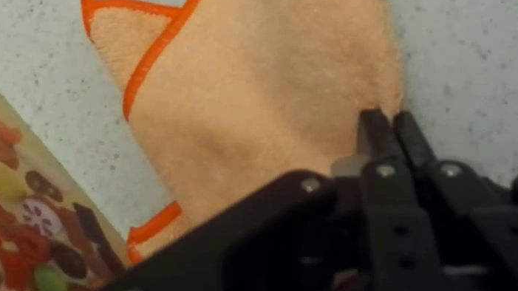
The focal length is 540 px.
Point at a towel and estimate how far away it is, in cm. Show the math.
Location: (248, 69)
Endpoints: (111, 73), (388, 10)
Span in pixels = √((388 - 111)² + (73 - 10)²) = 284 px
Physical span ≈ 11.3 cm
Distance = focal length × physical span / span in pixels = 540 × 11.3 / 284 = 21.5 cm
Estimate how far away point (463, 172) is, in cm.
12.7
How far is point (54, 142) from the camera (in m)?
0.24
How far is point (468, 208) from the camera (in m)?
0.11
